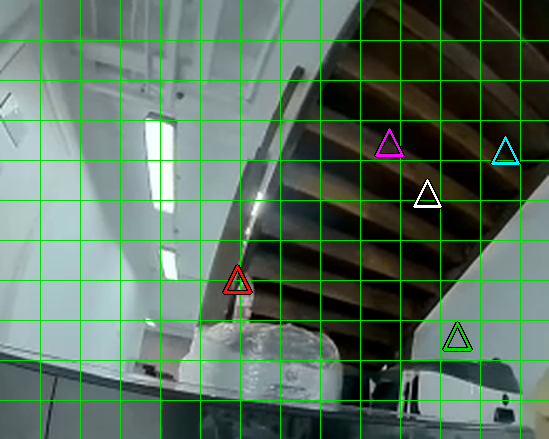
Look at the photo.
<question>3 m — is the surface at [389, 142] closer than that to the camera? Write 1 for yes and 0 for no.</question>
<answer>1</answer>
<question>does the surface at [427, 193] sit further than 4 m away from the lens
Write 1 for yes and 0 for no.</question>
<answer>0</answer>
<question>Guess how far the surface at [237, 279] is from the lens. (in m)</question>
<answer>That's 1.80 m.</answer>
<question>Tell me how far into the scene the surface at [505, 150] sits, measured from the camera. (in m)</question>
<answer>The depth is 1.46 m.</answer>
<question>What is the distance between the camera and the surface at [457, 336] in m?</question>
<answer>It's roughly 1.63 m from the lens.</answer>
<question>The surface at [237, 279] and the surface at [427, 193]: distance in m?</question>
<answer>Best guess: 1.10 m.</answer>
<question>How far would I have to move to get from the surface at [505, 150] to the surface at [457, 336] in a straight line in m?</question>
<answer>About 1.14 m apart.</answer>
